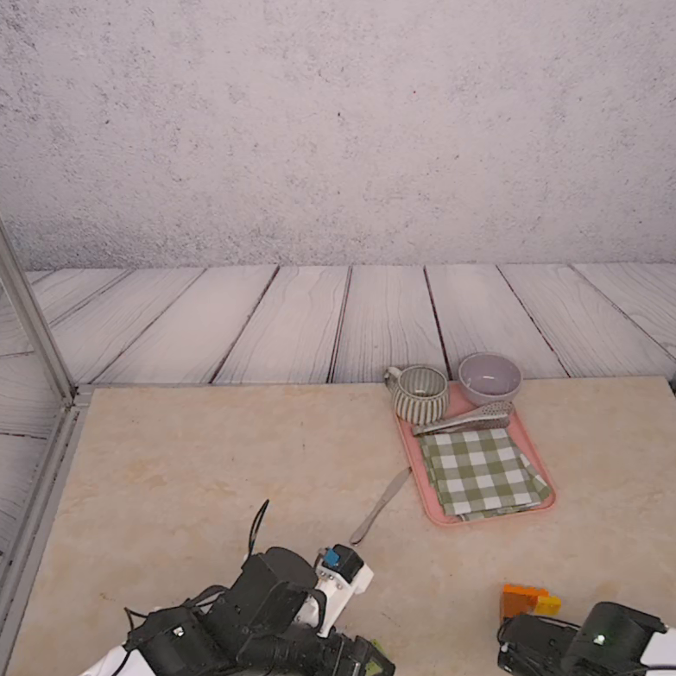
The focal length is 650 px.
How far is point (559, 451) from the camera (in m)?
1.14
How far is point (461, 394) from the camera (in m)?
1.18
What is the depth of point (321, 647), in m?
0.65
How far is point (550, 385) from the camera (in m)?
1.25
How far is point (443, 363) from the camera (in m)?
1.24
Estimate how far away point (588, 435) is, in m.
1.16
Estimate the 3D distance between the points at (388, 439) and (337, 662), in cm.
56.7
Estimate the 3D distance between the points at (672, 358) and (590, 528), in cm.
41.4
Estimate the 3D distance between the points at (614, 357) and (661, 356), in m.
0.09
